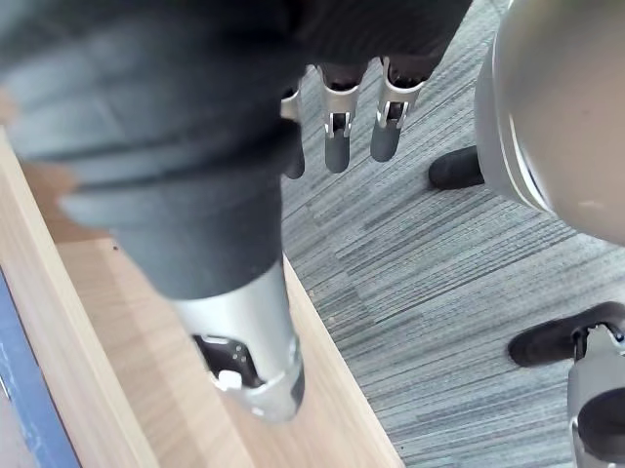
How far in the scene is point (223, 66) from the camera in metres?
0.04

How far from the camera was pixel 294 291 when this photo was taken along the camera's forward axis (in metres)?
0.69

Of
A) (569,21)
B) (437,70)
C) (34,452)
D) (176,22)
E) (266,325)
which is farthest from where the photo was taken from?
(437,70)

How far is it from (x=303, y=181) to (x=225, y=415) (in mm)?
627

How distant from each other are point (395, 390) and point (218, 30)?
73.8 centimetres

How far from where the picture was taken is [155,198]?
49mm

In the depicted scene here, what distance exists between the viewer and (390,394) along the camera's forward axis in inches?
26.02

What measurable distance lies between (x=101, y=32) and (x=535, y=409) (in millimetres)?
752

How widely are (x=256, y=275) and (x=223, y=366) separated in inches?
1.10

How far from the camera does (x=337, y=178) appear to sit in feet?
2.13

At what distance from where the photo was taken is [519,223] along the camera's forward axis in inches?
20.23

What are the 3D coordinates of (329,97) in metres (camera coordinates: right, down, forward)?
(0.013, -0.073, 0.146)

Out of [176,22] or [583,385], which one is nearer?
[176,22]

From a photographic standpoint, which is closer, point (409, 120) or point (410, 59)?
point (410, 59)

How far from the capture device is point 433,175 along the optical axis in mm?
553

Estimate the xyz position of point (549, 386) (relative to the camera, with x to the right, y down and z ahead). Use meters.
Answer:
(0.440, 0.254, 0.526)

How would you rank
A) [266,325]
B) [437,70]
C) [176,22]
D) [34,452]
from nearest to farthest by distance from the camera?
[176,22], [266,325], [34,452], [437,70]

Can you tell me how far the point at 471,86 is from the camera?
1.696 ft

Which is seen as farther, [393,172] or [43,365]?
[393,172]

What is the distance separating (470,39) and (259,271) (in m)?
0.65

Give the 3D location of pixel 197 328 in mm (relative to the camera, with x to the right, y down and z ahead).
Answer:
(-25, 19, 69)

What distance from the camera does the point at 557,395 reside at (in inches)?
20.58

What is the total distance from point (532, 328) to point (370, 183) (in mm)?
397
